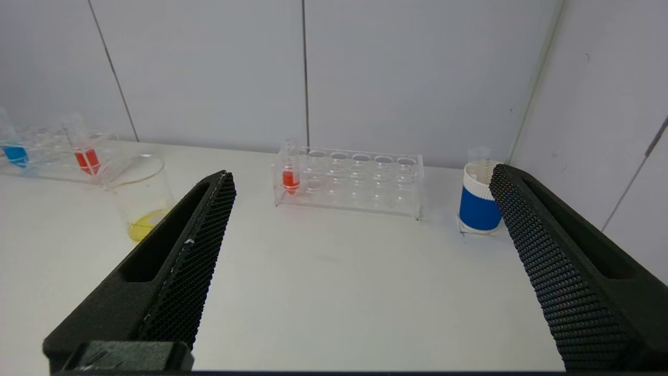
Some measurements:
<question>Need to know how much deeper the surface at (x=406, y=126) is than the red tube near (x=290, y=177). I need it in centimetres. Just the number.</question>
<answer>11.2</answer>
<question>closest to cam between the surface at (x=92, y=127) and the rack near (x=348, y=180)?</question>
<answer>rack near (x=348, y=180)</answer>
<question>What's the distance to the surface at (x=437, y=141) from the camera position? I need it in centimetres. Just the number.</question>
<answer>66.4</answer>
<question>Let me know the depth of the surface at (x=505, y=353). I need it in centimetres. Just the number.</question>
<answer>35.4</answer>
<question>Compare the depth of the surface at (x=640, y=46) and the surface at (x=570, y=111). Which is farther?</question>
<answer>surface at (x=570, y=111)</answer>
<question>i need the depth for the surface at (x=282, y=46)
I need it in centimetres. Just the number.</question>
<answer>60.5</answer>
